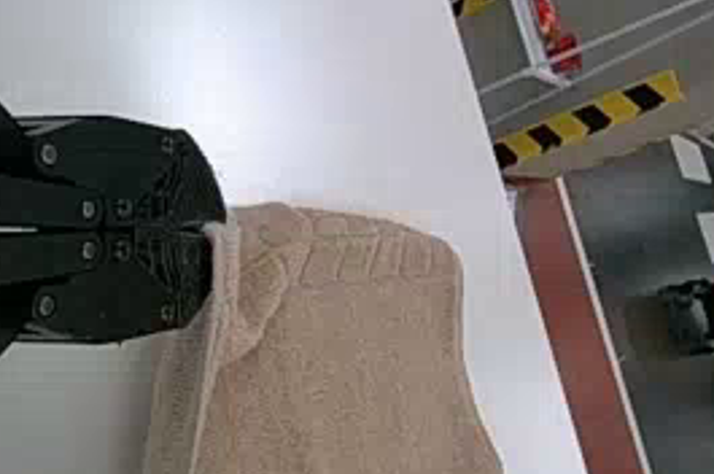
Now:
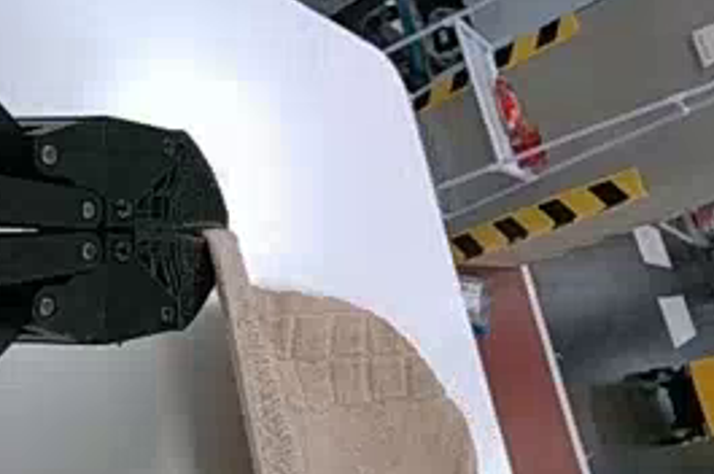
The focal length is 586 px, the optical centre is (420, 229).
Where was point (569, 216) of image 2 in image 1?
[604, 122]
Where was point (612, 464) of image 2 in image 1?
[645, 369]
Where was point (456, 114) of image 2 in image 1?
[491, 20]
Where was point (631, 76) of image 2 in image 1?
out of view
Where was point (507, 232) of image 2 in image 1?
[541, 140]
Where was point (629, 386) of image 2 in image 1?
[664, 299]
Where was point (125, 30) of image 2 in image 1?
out of view
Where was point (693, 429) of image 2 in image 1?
out of view
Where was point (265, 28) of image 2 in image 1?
out of view
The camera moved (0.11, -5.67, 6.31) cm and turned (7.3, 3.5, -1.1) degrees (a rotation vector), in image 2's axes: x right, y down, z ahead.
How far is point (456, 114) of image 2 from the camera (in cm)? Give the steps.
Match in image 1: (491, 20)
Lens distortion: small
With the camera's turn undone = (491, 20) rotated by (-7.3, -3.5, 1.1) degrees = (456, 103)
Shift in y = 103 - 114 = -11 px
Pixels from centre = 103 - 229 = -126 px
Depth = (focal length * move down - pixels from centre * move ahead) / shift = (586 * (-5.67) - (-126) * 6.31) / (-11) = (-3322.62 - (-795.06)) / (-11) = -2527.56 / (-11) = 229.8 cm
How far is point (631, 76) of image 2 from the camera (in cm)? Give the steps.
Match in image 1: out of view, so can't triangulate
Depth: about 196.7 cm
